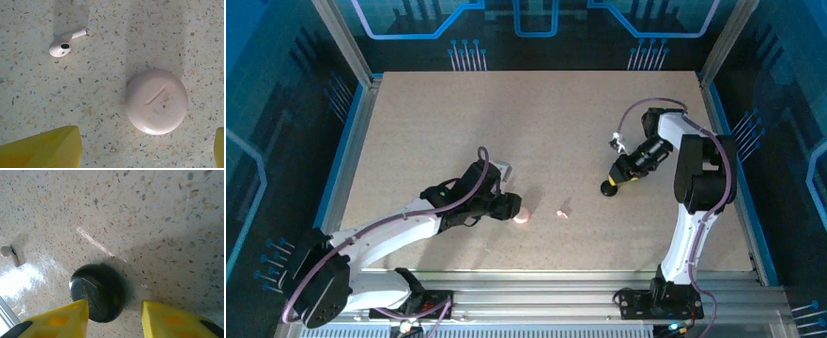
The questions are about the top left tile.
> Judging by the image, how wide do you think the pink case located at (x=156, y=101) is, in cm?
5 centimeters
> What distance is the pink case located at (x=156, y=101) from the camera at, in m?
0.17 meters
